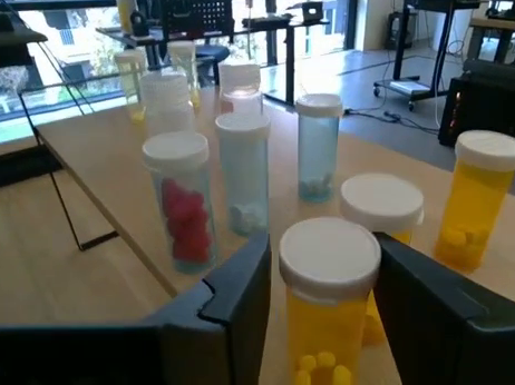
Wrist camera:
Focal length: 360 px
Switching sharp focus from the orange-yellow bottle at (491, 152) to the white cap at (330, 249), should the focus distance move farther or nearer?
nearer
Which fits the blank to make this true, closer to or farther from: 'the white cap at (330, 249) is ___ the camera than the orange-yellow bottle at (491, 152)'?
closer to
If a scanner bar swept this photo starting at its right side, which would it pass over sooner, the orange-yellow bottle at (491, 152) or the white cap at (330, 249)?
the orange-yellow bottle
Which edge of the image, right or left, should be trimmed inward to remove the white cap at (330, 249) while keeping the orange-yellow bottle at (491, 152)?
left
